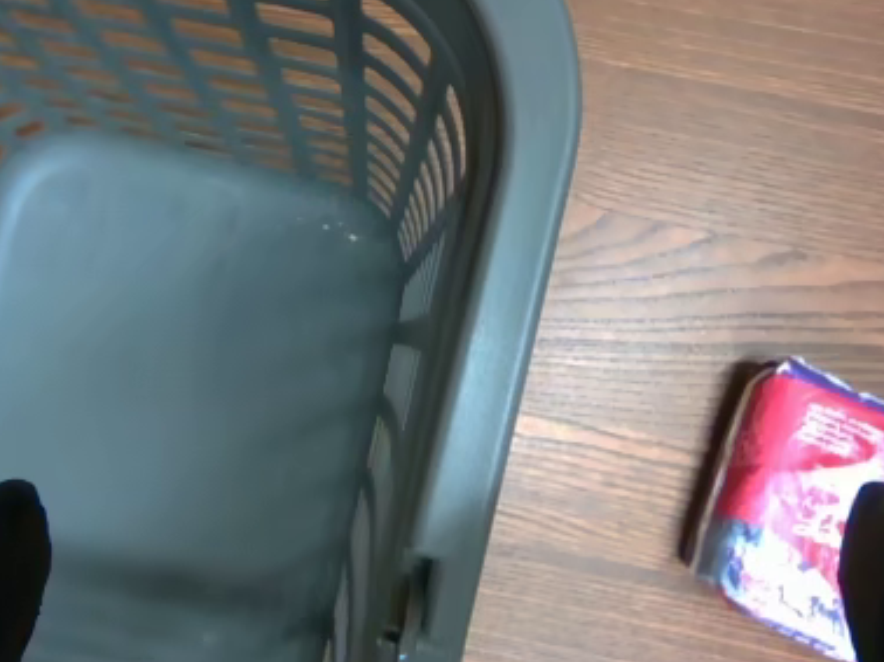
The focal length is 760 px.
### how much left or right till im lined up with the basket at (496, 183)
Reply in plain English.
The lateral shift required before the jaws line up with the basket at (496, 183) is 0.013m right.

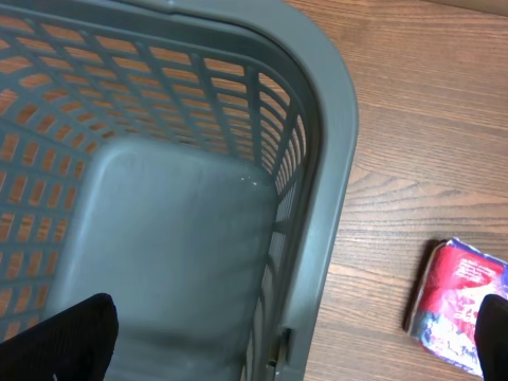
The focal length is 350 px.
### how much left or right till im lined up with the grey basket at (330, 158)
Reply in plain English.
The lateral shift required before the jaws line up with the grey basket at (330, 158) is 0.018m right.

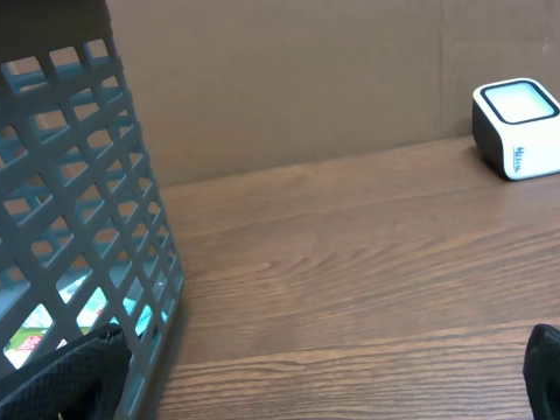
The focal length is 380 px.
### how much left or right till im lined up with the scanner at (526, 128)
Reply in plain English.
The lateral shift required before the jaws line up with the scanner at (526, 128) is 0.241m right.

